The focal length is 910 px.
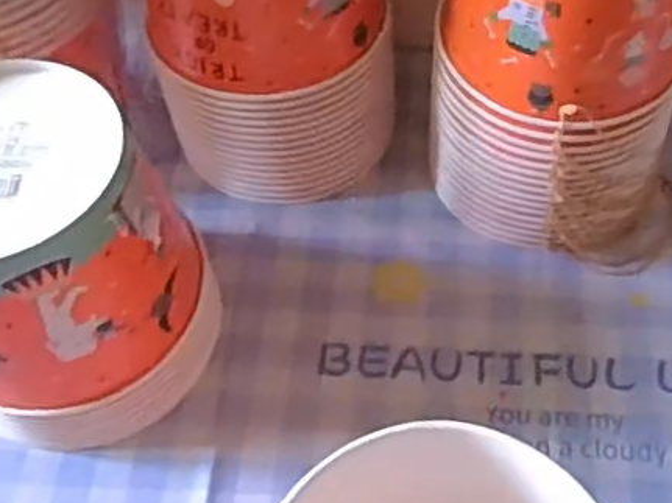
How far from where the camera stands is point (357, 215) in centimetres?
67.5

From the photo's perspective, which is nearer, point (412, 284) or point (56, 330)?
point (56, 330)

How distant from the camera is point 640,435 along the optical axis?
0.557 metres

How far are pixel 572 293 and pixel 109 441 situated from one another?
12.27 inches

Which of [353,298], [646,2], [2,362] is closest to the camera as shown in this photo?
[646,2]

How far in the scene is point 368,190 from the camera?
0.690 m

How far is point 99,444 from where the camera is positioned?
0.581 m

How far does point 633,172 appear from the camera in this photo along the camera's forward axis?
0.590 metres

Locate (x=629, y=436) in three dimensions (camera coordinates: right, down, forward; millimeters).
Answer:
(183, 115, 558)

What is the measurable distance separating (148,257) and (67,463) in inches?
5.88

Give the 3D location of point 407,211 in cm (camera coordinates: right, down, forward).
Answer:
(5.4, -3.0, 67.3)

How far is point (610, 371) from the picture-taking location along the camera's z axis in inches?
22.91

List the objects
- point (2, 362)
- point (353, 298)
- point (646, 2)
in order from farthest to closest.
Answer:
point (353, 298), point (2, 362), point (646, 2)

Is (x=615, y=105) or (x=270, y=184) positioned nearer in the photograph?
(x=615, y=105)

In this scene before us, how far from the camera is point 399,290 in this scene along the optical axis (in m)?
0.630

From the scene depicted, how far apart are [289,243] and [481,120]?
0.172m

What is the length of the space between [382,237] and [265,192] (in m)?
0.090

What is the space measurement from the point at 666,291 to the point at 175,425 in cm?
33.9

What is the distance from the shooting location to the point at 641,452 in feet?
1.809

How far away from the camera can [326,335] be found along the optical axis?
0.617 meters

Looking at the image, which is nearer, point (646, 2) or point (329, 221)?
point (646, 2)

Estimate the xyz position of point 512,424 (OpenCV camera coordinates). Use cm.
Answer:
(11.1, 10.8, 57.0)

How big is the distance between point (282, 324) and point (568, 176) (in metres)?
0.214
